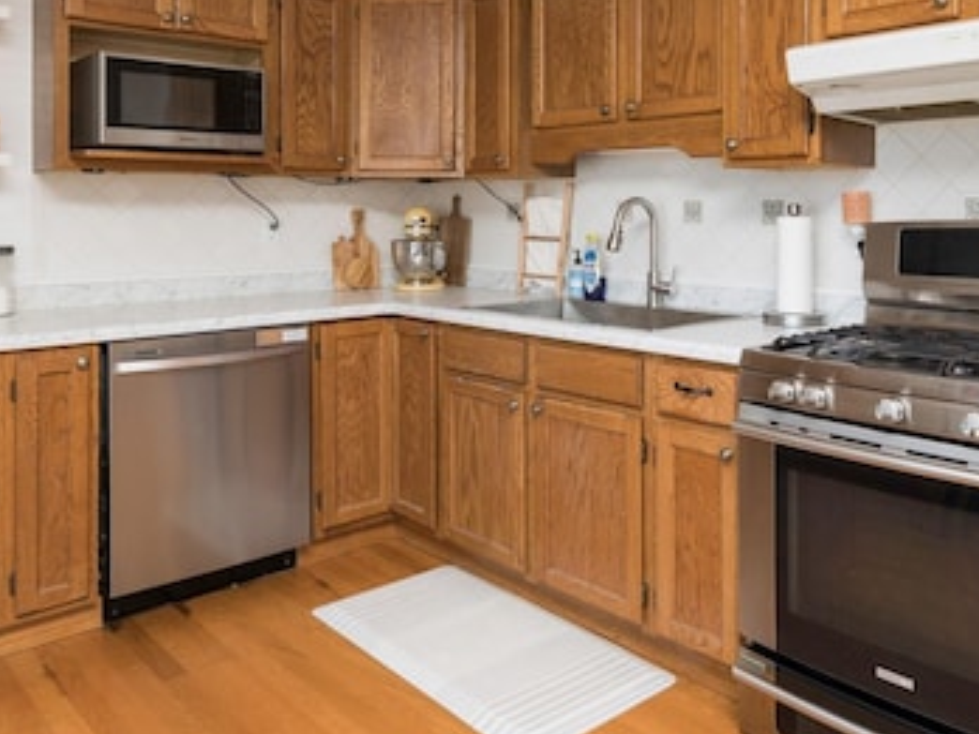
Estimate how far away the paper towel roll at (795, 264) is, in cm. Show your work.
Opposite edges: (796, 212), (796, 315)
True size ~ 30.4 cm
Size in pixels = 315 - 212 = 103 px
Focal length ~ 980 px
Depth = focal length * true size / size in pixels = 980 * 30.4 / 103 = 289.2 cm
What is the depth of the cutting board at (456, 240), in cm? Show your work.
Opposite edges: (458, 194), (453, 286)
True size ~ 40.7 cm
Size in pixels = sqrt((458 - 453)**2 + (286 - 194)**2) = 92 px
Depth = focal length * true size / size in pixels = 980 * 40.7 / 92 = 433.5 cm
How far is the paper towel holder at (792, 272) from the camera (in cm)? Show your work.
Opposite edges: (787, 203), (793, 327)
True size ~ 36.8 cm
Size in pixels = sqrt((793 - 787)**2 + (327 - 203)**2) = 124 px
Depth = focal length * true size / size in pixels = 980 * 36.8 / 124 = 290.8 cm
